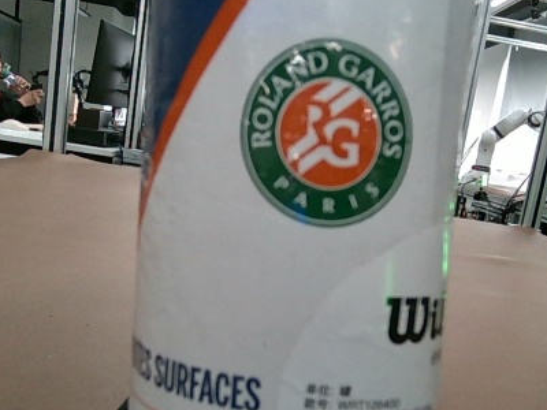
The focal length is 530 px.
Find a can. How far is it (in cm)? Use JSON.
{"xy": [312, 18], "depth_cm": 8.9}
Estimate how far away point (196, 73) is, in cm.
9.3
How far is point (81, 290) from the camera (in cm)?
37.7
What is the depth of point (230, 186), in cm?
9.2
